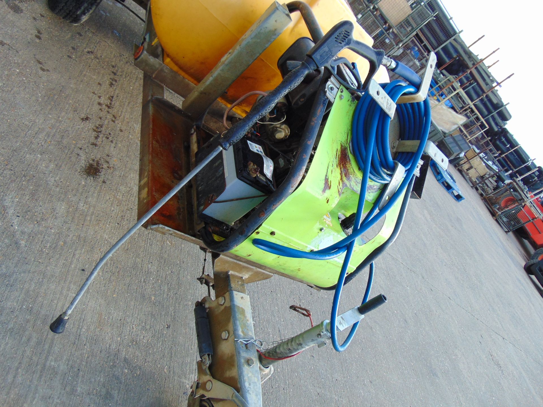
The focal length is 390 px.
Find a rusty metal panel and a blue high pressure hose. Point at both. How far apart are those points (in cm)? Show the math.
Rusty metal panel: at (165, 164), depth: about 110.7 cm
Blue high pressure hose: at (374, 171), depth: about 108.3 cm
Offset in the image plane: about 59.0 cm
Depth offset = 110.7 - 108.3 = 2.4 cm
Total distance = sqrt(offset in the image plane^2 + depth offset^2) = sqrt(59.0^2 + 2.4^2) = 59.0 cm
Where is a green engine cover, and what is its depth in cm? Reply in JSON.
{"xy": [321, 208], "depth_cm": 101.8}
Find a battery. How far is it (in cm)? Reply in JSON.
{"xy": [234, 182], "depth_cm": 94.3}
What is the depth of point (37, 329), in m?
1.017
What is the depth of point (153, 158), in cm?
108.3
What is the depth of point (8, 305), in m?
1.006
